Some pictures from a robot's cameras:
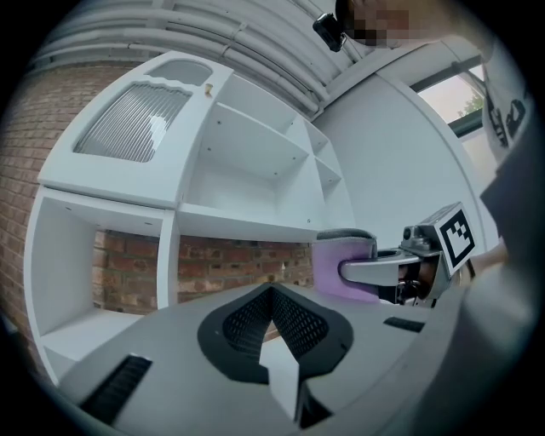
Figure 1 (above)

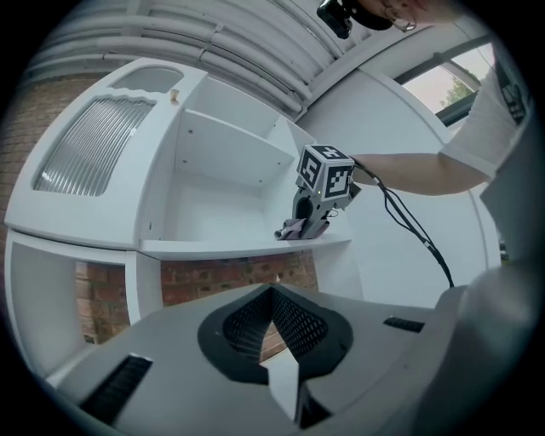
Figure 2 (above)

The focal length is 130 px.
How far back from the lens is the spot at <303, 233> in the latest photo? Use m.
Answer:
~0.289 meters
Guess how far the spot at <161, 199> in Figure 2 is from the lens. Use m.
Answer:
~0.256 meters
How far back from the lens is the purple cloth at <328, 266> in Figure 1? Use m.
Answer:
~0.164 meters
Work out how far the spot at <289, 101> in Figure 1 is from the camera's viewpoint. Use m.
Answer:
~0.991 meters
